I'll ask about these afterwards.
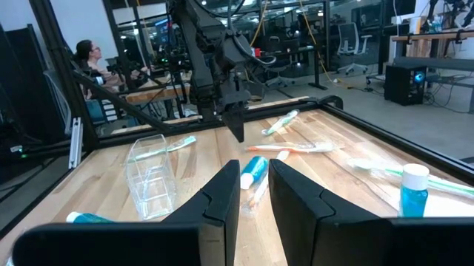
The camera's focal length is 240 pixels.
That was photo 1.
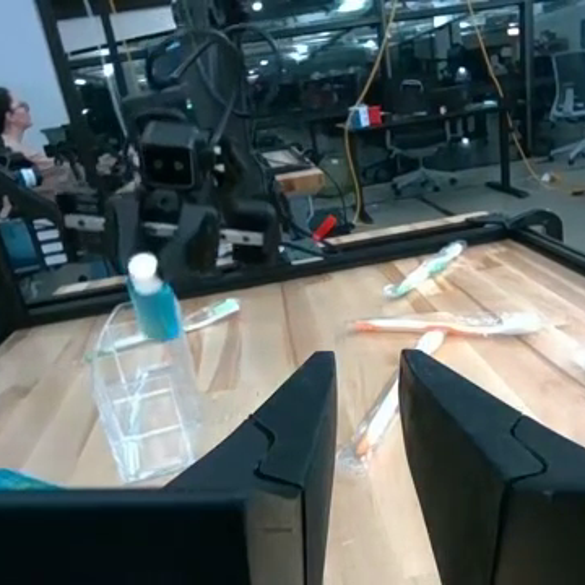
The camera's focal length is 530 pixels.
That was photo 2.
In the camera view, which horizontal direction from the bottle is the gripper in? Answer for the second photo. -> right
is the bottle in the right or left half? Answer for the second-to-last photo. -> right
